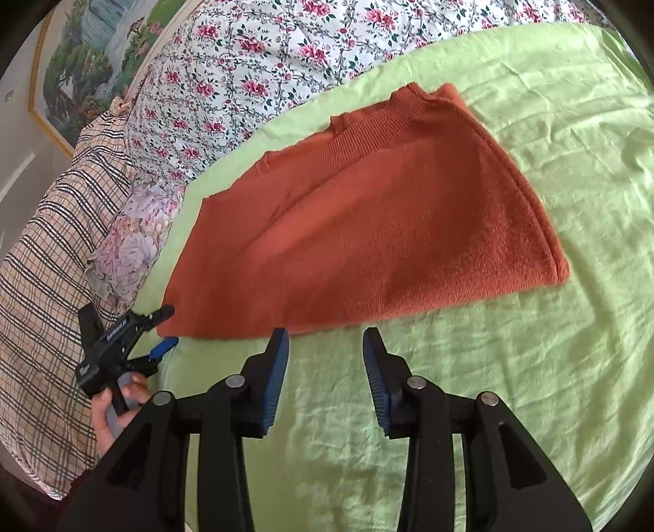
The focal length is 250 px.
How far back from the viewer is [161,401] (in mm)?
63

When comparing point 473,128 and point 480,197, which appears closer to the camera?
point 480,197

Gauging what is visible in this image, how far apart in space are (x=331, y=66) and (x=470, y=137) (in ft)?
1.138

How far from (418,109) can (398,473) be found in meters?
0.313

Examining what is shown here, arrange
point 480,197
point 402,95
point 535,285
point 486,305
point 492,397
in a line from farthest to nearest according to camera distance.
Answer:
point 402,95
point 480,197
point 486,305
point 535,285
point 492,397

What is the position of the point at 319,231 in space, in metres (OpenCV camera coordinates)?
(-0.005, -0.037, 0.228)

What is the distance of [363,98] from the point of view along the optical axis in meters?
0.334

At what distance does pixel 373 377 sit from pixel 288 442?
0.314 ft

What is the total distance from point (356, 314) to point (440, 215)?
8.8 cm

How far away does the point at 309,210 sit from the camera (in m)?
0.242

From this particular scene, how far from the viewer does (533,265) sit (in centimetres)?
9.3

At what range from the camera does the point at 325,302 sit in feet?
0.611

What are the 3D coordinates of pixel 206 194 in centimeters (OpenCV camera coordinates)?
(-28.0, -18.1, 52.8)

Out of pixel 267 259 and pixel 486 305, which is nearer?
pixel 486 305

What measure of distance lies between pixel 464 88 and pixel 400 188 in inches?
7.41

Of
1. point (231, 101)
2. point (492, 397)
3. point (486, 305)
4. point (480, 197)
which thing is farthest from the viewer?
point (231, 101)

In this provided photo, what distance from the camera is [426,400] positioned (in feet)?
0.221

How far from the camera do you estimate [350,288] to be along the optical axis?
178 mm

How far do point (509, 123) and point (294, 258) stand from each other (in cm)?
24.8

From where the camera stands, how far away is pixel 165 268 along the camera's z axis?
0.520 m

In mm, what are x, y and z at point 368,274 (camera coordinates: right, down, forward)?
(29, 2, 174)

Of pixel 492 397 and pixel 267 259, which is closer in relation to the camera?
pixel 492 397

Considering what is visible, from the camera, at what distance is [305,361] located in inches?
6.79
